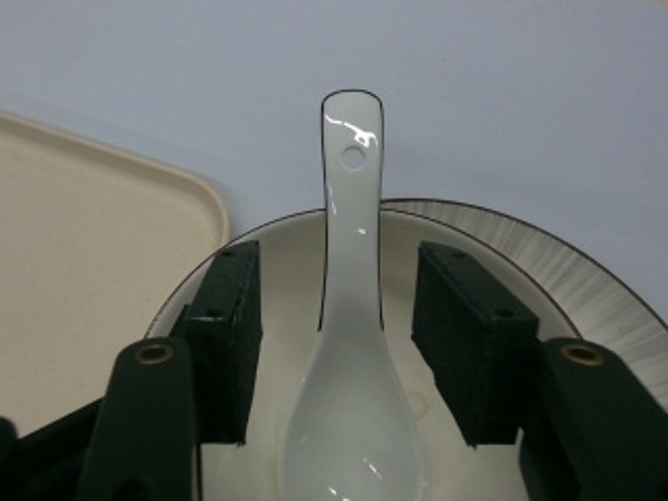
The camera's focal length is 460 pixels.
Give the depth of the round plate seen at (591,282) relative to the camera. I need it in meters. 0.172 meters
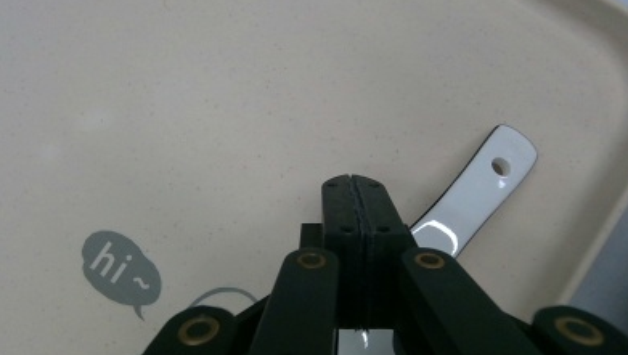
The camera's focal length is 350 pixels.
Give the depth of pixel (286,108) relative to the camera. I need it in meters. 0.127 meters
